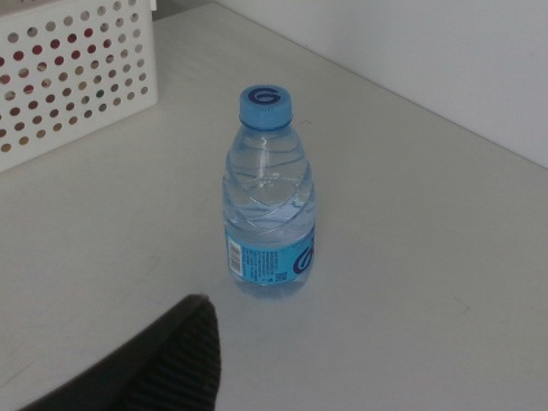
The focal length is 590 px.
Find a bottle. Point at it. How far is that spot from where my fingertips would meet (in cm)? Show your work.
Where the fingertips would meet: pixel (390, 338), depth ≈ 11.9 cm
Bottle: pixel (268, 182), depth ≈ 36.2 cm
Ahead = object depth − fingertip depth = 36.2 − 11.9 = 24.3 cm
Right of the fingertips ≈ -6.0 cm
Down from the fingertips ≈ -3.1 cm
Straight-line distance = √(ahead² + right² + down²) = √(24.3² + (-6.0)² + (-3.1)²) = 25.2 cm
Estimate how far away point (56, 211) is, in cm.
48.8
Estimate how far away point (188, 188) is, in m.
0.526
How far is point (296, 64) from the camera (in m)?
0.728
